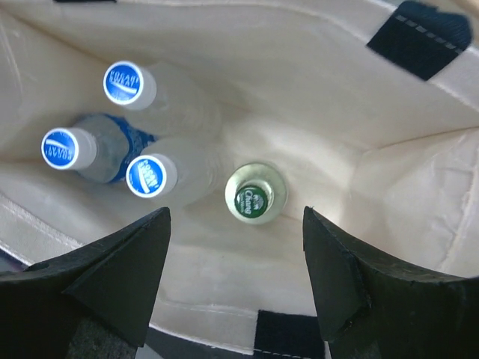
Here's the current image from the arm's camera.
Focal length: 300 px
After swapping the positions of the blue-capped bottle at (165,102) and the green cap at (250,198) in an editor, which side of the green cap at (250,198) is the blue-capped bottle at (165,102) on, right or left?
right

Suppose the blue-capped bottle at (165,102) stays put and the green cap at (250,198) is blown away from it. Would the green cap at (250,198) drift to the right in the photo?
yes

